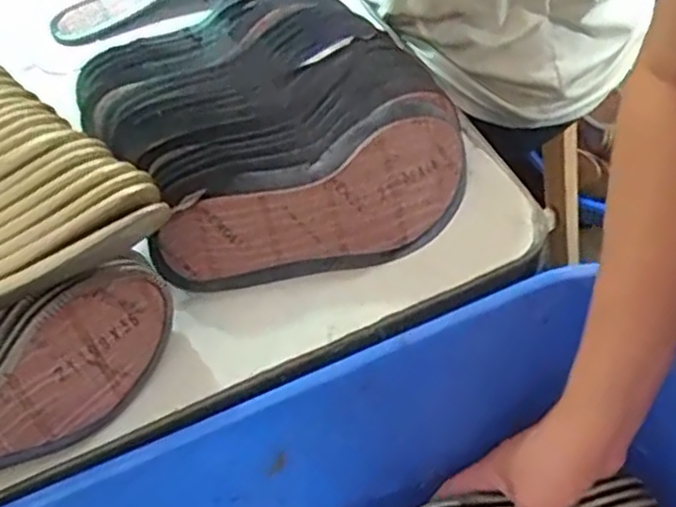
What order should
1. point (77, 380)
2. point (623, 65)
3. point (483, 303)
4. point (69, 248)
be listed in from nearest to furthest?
point (69, 248), point (77, 380), point (483, 303), point (623, 65)

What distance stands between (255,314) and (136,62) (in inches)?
9.20

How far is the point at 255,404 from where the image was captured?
0.457 meters

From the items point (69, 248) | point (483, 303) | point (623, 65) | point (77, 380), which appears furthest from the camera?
point (623, 65)

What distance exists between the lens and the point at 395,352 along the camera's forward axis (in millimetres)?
477

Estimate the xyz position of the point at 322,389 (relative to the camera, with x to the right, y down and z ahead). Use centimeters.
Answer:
(-0.8, 8.7, 46.7)

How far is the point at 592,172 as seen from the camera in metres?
1.209

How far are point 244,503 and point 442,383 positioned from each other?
6.06 inches

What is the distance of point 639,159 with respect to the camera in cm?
40.0

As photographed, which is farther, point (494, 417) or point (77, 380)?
point (494, 417)

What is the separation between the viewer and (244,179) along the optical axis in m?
0.491

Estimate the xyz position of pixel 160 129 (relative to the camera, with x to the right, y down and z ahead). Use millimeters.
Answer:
(-126, -89, 540)

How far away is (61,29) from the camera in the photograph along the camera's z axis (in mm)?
699

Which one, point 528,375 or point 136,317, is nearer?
point 136,317

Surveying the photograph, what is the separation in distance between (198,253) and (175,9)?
0.330m

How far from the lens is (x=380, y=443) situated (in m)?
0.504

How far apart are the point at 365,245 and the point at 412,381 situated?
9.7 centimetres

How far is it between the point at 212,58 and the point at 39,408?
289 mm

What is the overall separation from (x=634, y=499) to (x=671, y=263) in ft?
0.607

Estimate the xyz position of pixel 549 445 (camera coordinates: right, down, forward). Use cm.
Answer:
(13.6, 12.3, 45.4)

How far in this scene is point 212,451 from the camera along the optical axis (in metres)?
0.460

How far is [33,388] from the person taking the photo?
16.72 inches

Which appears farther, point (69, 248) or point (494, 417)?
point (494, 417)
